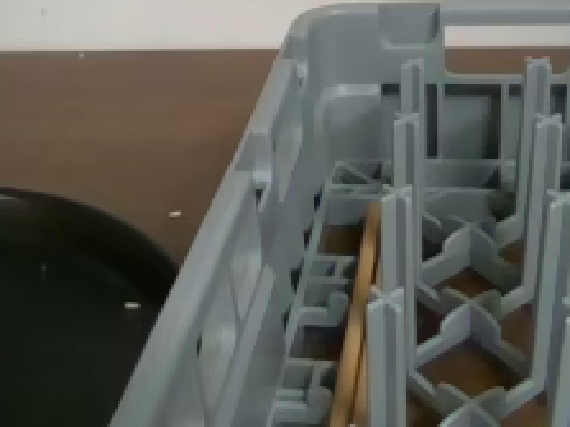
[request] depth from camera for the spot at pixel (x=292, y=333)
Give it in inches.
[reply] 13.5
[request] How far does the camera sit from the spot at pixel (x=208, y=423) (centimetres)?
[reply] 24.4
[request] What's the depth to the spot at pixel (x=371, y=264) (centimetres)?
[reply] 37.0
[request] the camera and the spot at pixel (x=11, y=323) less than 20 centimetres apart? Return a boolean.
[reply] false
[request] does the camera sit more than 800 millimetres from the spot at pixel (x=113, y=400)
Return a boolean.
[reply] false
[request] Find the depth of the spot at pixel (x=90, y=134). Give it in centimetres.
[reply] 54.5
